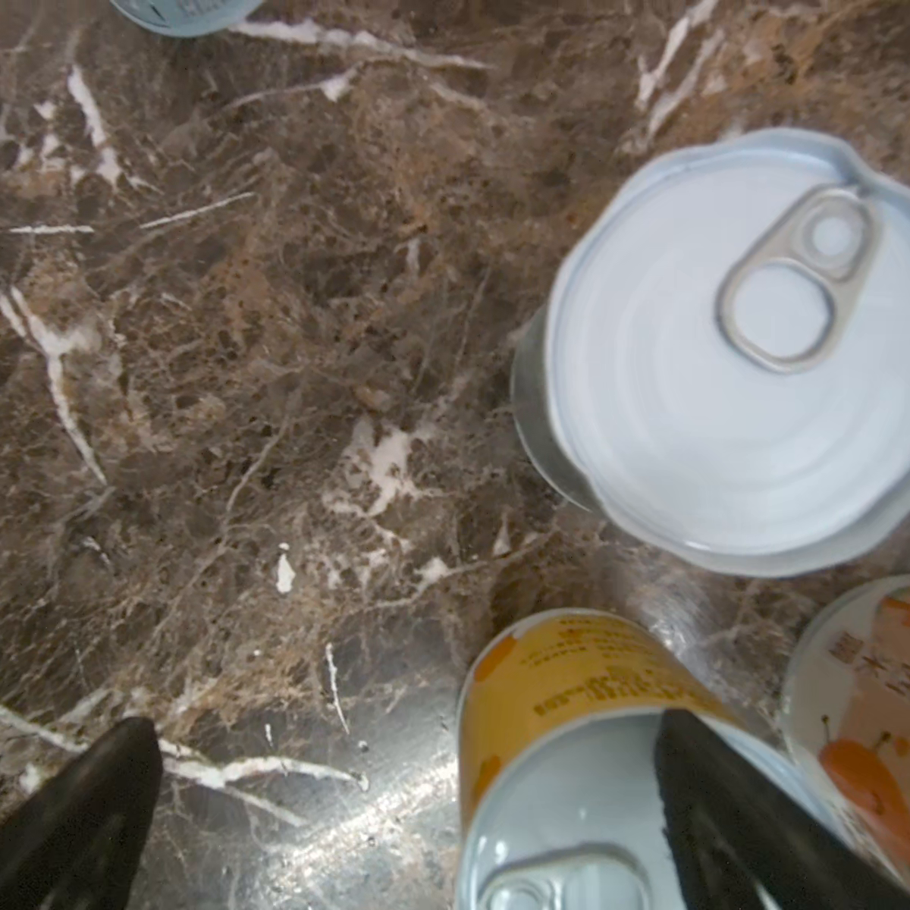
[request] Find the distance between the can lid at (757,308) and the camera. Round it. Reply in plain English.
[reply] From the lens, the can lid at (757,308) is about 9 cm away.
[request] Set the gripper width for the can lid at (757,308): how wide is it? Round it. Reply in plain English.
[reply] For the can lid at (757,308), the width is 7 cm.
